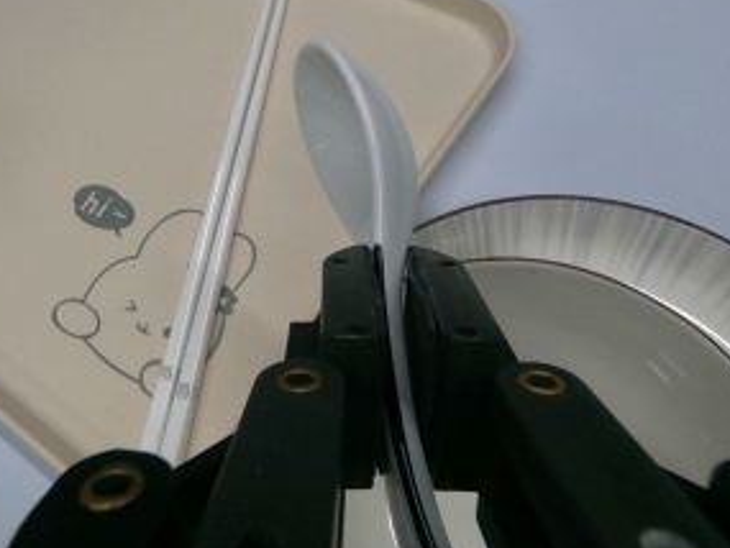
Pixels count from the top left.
Question: Is the spot at (513, 339) or is the spot at (431, 3) the farther one from the camera?
Answer: spot at (431, 3)

Question: The spot at (631, 385) nearer to the lens than the spot at (470, 193)?
Answer: Yes

Question: I'd like the distance from the camera to the spot at (283, 288). [m] Digits only.
Answer: 0.216

Question: Tell me the distance between the camera and the spot at (395, 213). [m] Digits only.
Answer: 0.115

Question: the spot at (75, 431) further than 0.5 meters from cam
Answer: No

